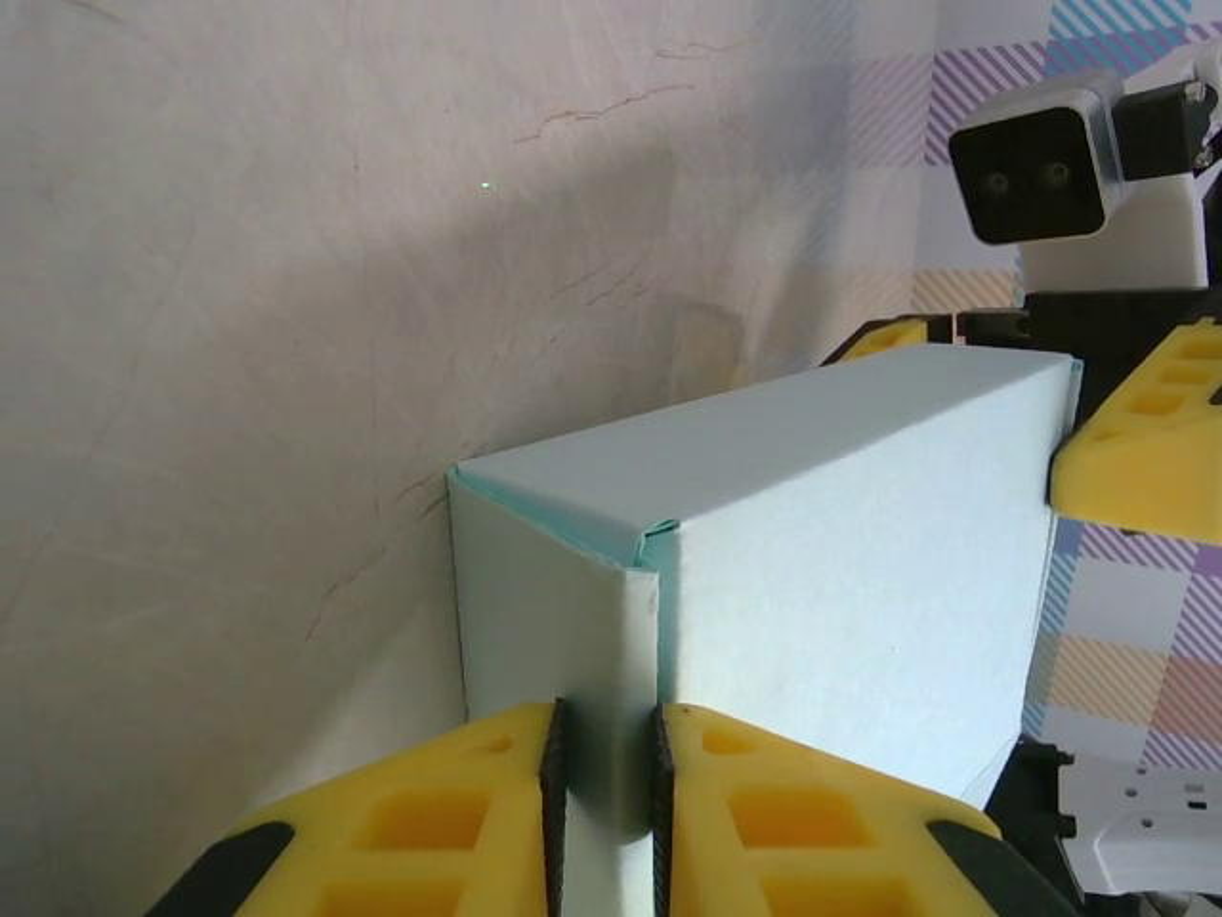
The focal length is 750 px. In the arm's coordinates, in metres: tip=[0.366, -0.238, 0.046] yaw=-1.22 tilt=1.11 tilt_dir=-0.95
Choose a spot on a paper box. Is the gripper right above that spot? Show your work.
Paper box: at (804, 554)
Going straight down, the gripper lands at: (410, 688)
Error right in the image ≈ 0.024 m
Error up in the image ≈ 0.020 m
Image right, in the arm's axes = (cos(yaw), sin(yaw)) = (cos(-1.22), sin(-1.22)) = (0.344, -0.939)
Image up, in the arm's axes = (-sin(yaw), cos(yaw)) = (0.939, 0.344)
Move = error right × image right + error up × image up = 0.024 × (0.344, -0.939) + 0.020 × (0.939, 0.344) = (0.027, -0.016) m
Target = tip + move = (0.366, -0.238) + (0.027, -0.016) = (0.393, -0.254) m
Distance to move = √(0.027² + (-0.016)²) = 0.031 m
Lined up (within 0.02 m)? 0.031 ≥ 0.02, so no
